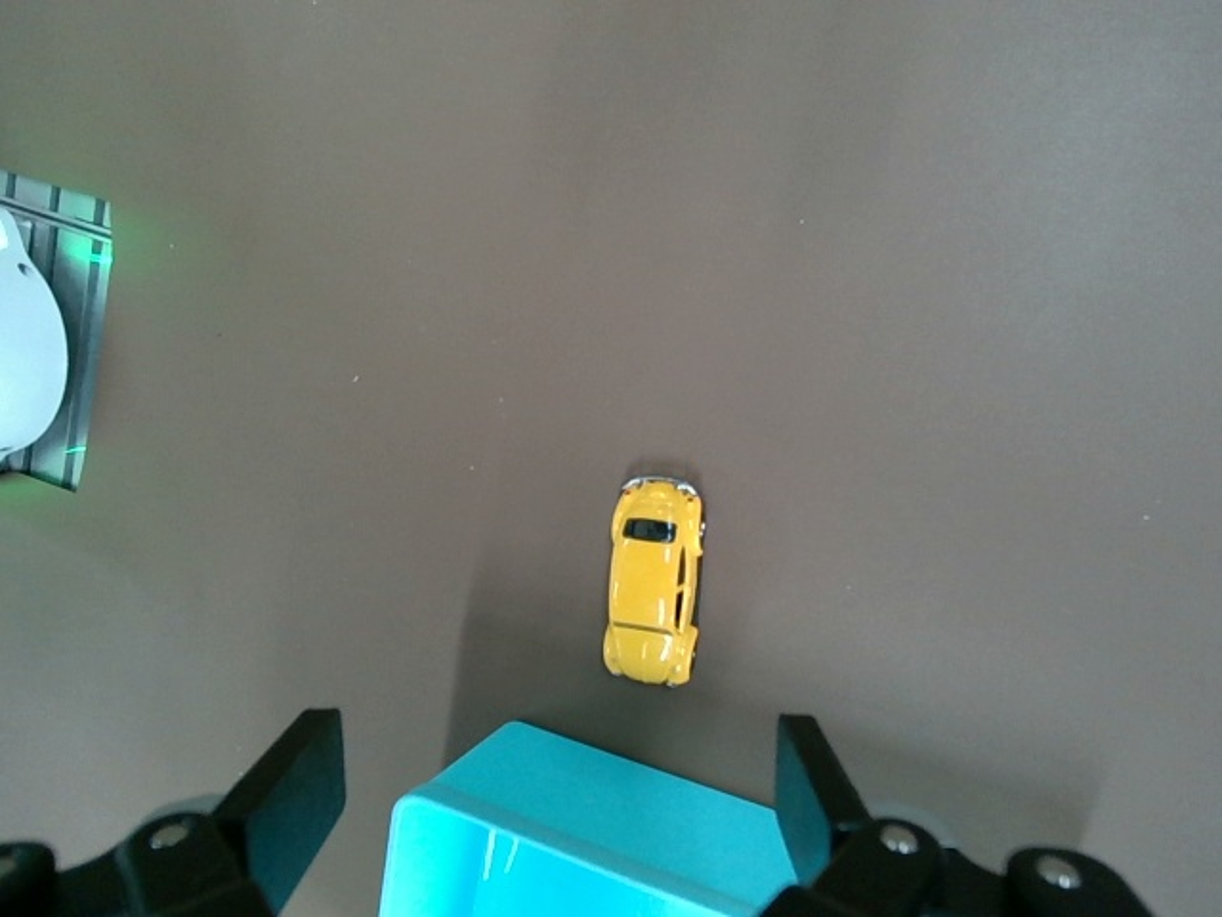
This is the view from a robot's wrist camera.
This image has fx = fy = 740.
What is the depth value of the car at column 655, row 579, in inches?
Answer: about 14.2in
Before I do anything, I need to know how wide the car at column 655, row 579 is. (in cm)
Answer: about 4.5cm
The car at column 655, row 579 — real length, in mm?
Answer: about 105mm
